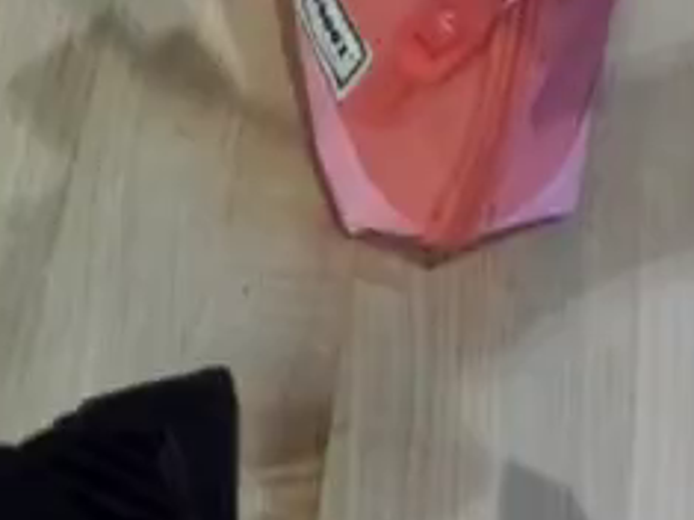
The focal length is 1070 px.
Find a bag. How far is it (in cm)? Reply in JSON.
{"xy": [450, 10], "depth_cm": 27.4}
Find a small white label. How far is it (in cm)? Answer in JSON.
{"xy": [344, 54], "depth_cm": 31.5}
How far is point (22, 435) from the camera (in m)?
0.310
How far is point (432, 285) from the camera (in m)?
0.336
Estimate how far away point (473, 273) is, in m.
0.338
